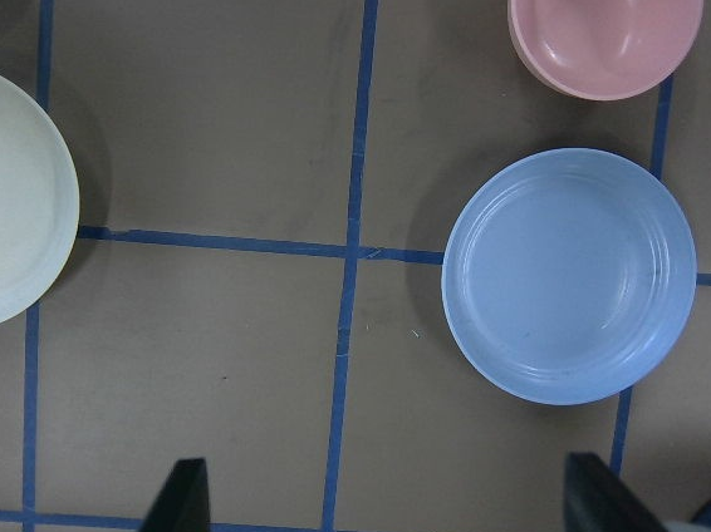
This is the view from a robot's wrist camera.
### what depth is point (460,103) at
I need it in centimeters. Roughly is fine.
46 cm

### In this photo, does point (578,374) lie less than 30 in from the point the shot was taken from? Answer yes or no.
yes

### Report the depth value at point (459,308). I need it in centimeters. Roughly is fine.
47 cm

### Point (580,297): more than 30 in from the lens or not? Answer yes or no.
no

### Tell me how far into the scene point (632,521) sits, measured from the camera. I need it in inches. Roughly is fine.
5 in

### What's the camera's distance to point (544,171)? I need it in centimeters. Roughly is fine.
45 cm

